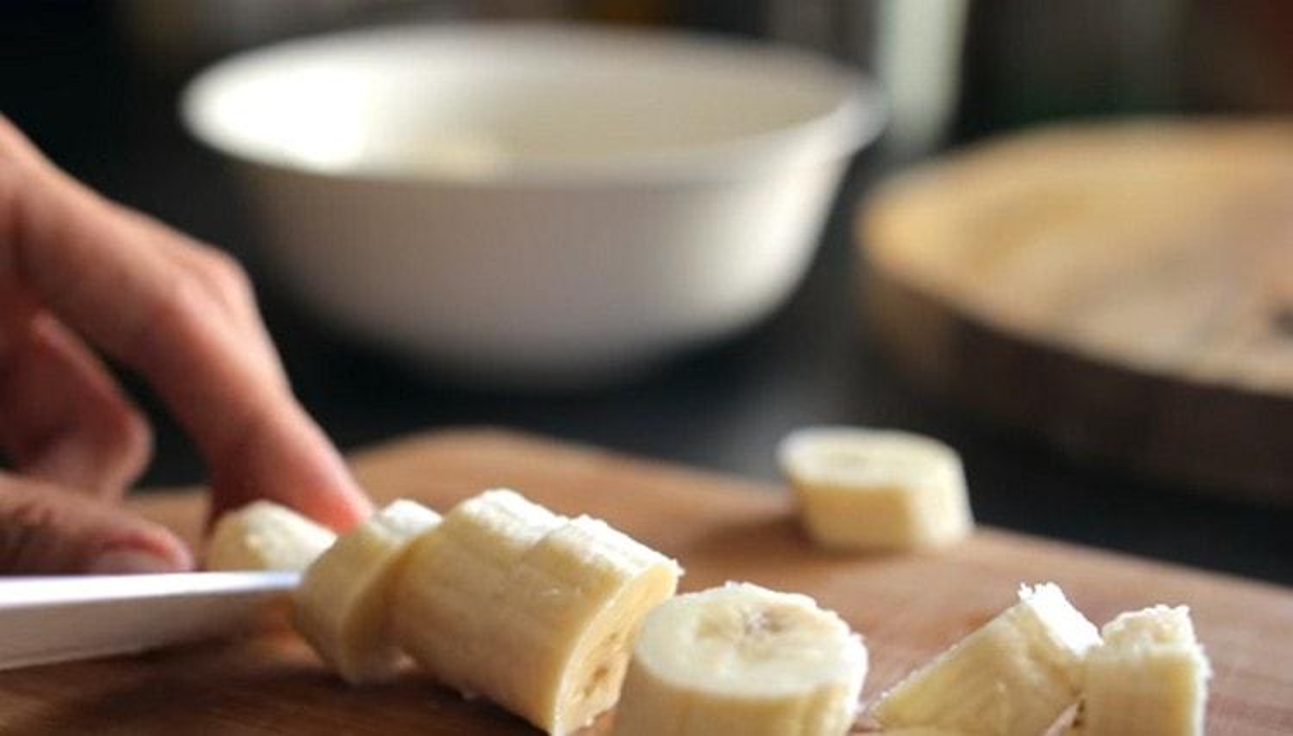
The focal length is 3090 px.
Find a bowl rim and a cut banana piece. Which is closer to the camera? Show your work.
Bowl rim: at (602, 171), depth ≈ 60.7 cm
Cut banana piece: at (876, 488), depth ≈ 53.3 cm
Comparison: 53.3 < 60.7
Closer: cut banana piece
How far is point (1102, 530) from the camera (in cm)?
57.2
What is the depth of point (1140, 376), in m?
0.582
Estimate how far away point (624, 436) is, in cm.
62.1
